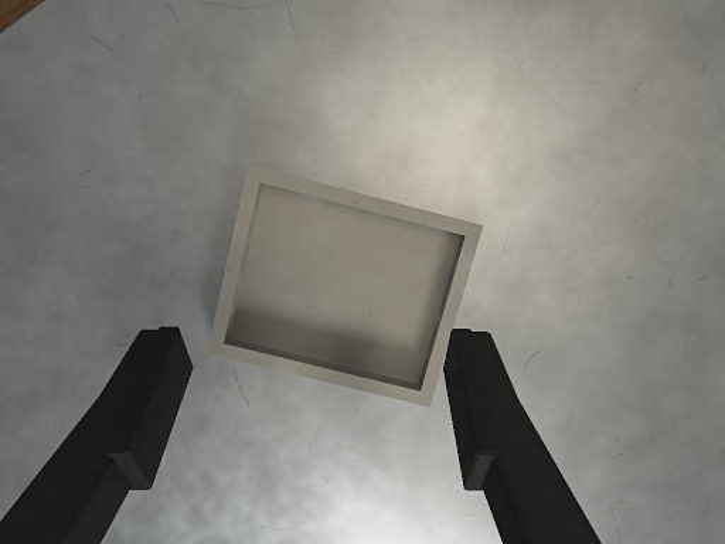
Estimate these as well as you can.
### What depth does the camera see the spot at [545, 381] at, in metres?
That's 0.258 m.

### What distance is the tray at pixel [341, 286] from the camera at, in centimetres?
It's about 24.6 cm away.

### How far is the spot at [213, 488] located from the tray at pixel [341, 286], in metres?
About 0.143 m, straight-line.

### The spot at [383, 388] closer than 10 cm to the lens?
No.

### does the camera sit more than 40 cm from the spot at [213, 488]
No.

